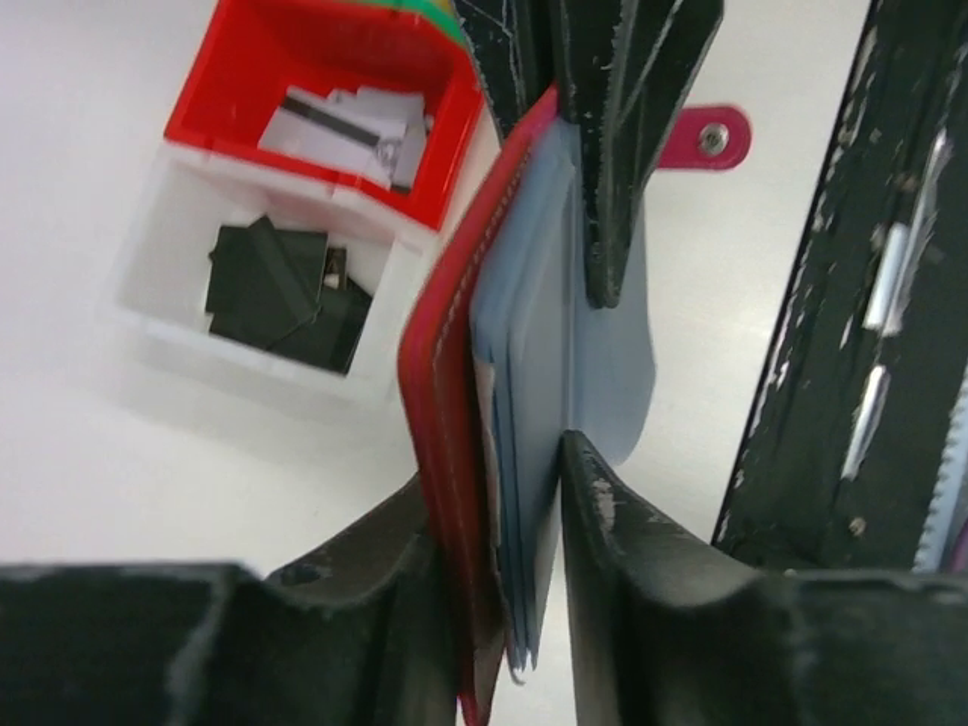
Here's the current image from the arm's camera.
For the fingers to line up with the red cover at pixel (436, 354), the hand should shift 0.01 m to the left.
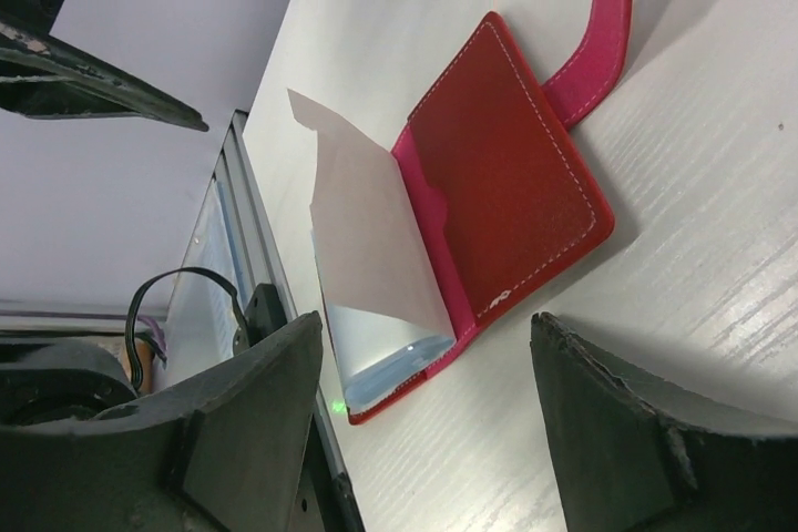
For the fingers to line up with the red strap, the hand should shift 0.05 m to the right.
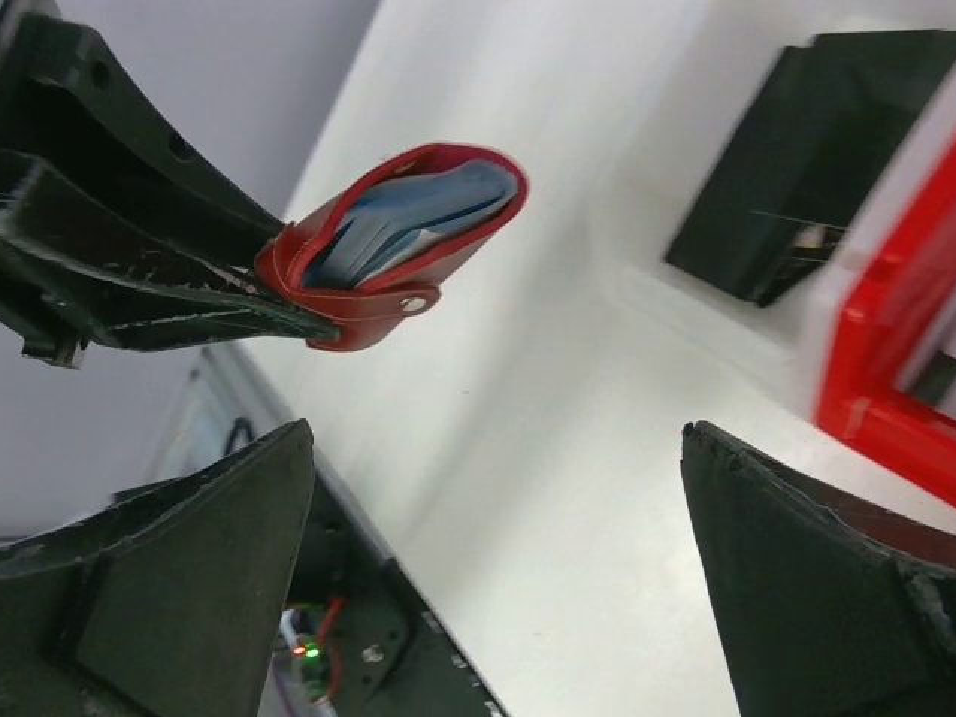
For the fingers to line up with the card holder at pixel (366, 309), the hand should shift 0.05 m to the left.
